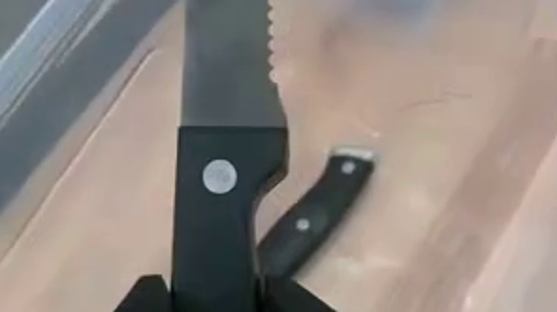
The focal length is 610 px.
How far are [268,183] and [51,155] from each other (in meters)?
0.274

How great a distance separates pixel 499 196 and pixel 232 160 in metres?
0.240

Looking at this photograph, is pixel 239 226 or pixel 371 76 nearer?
pixel 239 226

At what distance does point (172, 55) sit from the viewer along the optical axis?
0.370m

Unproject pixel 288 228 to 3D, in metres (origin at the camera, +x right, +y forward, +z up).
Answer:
(0.004, 0.306, -0.036)

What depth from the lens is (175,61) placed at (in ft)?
1.208

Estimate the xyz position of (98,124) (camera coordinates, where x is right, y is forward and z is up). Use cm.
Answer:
(-10.5, 34.8, 1.8)

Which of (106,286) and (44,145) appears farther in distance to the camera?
(44,145)

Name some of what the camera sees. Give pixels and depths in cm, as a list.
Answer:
- knife (226, 140): 10.1 cm

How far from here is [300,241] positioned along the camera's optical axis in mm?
302

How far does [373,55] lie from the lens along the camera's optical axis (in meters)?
0.358

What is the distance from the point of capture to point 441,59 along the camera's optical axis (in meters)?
0.354

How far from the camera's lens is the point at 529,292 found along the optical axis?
28.7 cm

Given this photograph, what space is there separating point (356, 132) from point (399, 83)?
38 mm

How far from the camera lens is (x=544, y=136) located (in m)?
0.326

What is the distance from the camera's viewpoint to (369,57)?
14.08 inches

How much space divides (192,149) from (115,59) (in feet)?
0.940

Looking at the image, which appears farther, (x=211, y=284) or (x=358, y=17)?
(x=358, y=17)
